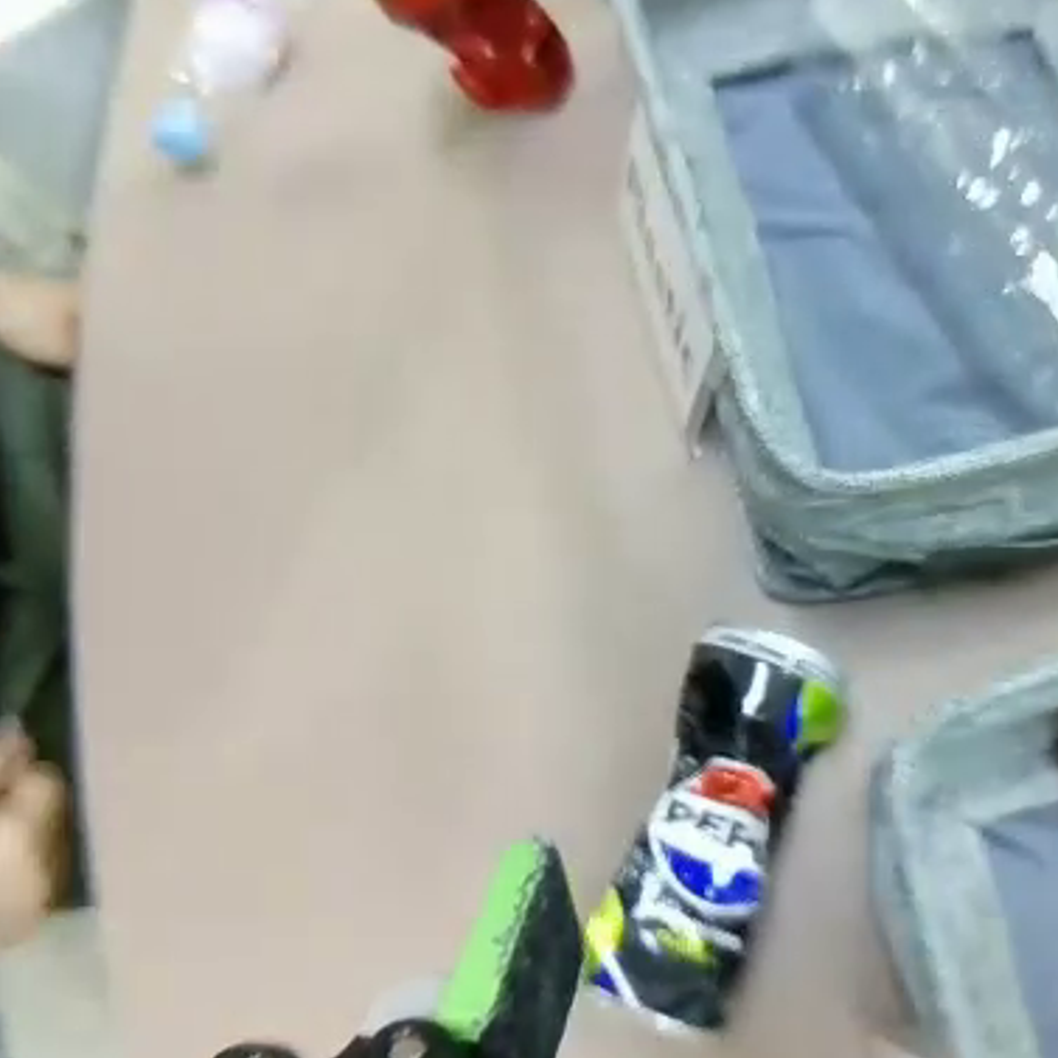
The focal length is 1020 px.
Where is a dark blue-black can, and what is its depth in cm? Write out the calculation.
Pixel: (711, 832)
Edge pixels: (645, 1010), (786, 640)
Span in pixels = sqrt((786 - 645)**2 + (1010 - 640)**2) = 396 px
Physical span ~ 12.5 cm
Depth = focal length * physical span / span in pixels = 1020 * 12.5 / 396 = 32.2 cm
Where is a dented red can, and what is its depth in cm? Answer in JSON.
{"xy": [464, 4], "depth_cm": 36.7}
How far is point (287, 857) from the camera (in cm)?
38.0
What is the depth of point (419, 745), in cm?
38.4
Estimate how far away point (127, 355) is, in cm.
46.2
